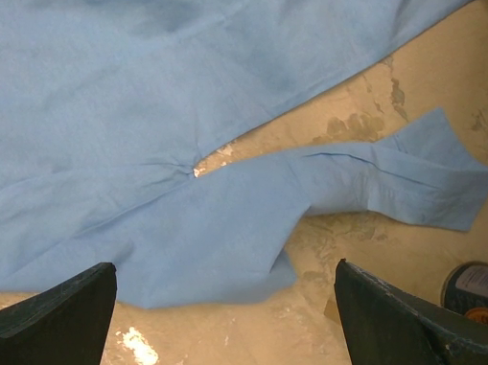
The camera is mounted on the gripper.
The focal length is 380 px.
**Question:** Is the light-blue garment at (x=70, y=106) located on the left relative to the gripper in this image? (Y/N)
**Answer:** Y

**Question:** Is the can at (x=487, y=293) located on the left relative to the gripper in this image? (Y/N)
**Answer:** N

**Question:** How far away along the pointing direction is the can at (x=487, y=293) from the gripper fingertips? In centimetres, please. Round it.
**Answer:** Approx. 8 cm.

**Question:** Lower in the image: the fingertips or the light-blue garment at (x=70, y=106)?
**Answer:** In the image, the fingertips appear lower than the light-blue garment at (x=70, y=106).

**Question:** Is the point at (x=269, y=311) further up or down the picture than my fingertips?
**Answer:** The point at (x=269, y=311) is further down in the picture.

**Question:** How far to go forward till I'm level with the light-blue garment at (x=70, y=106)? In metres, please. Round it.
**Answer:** 0.18 m more.

